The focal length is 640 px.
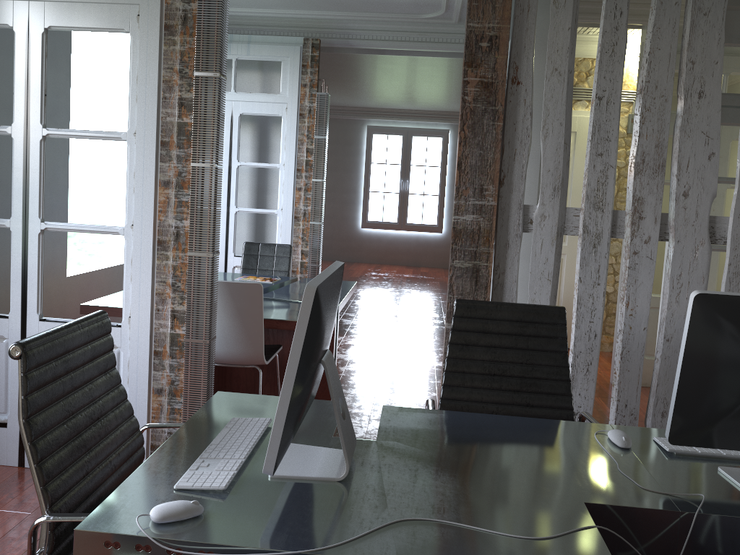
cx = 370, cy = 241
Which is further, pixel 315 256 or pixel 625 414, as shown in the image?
pixel 315 256

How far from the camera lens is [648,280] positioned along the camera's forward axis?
106 inches

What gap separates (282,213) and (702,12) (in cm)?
412

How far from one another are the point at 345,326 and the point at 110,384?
4.87 metres

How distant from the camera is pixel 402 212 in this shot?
40.6 ft

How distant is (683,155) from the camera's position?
8.66 ft

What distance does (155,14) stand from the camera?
9.30 feet

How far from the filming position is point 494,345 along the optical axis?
2.41m

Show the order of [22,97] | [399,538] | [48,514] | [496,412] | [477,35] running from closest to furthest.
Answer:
1. [399,538]
2. [48,514]
3. [496,412]
4. [477,35]
5. [22,97]

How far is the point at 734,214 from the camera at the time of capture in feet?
8.66

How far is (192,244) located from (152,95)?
0.69m

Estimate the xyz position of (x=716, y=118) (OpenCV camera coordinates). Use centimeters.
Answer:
(142, -50, 262)

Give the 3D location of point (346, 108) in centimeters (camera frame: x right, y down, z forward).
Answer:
(-45, -256, 1227)

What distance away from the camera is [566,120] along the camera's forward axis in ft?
8.76

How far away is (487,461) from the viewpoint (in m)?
1.66

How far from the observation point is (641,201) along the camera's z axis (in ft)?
8.75

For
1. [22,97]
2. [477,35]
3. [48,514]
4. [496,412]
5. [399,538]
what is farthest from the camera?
[22,97]

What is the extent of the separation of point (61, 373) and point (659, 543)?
1479mm

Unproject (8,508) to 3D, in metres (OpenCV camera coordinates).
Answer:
(-1.52, 1.12, 2.69)

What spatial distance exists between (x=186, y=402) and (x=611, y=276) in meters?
4.52

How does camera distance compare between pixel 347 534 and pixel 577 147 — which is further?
pixel 577 147

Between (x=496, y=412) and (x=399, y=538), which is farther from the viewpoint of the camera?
(x=496, y=412)

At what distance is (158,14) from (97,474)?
201 centimetres
